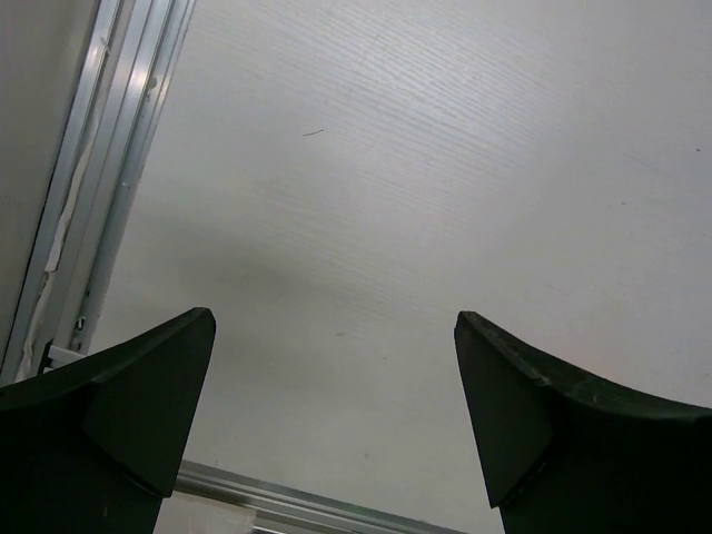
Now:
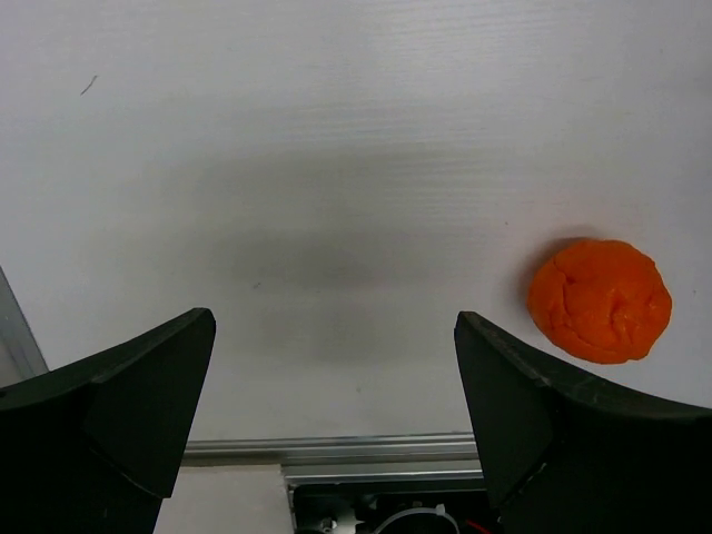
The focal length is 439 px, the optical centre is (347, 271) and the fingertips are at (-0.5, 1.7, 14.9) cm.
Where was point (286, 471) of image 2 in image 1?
[256, 521]
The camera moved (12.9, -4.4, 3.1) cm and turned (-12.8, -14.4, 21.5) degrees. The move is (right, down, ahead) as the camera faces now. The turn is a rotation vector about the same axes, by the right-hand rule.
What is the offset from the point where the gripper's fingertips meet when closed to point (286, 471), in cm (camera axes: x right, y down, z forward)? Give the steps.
Match in image 1: (256, 521)
Lens distortion: small
Without the rotation = (256, 521) rotated by (12.8, 14.4, -21.5) degrees = (440, 401)
Disparity in x = 440 - 286 = 154 px
Pixels from centre = 440 - 347 = 93 px
Depth = (focal length * move right - pixels from centre * move ahead) / disparity = (439 * 12.9 - 93 * 3.1) / 154 = (5663.1 - 288.3) / 154 = 5374.8 / 154 = 34.9 cm
Right of the camera: about -4.9 cm
Down from the camera: about 16.1 cm
Offset = (right, down, depth) - fingertips = (-4.9, 16.1, 34.9) - (-0.5, 1.7, 14.9) = (-4.4, 14.4, 20.0) cm
Between the fingers? no
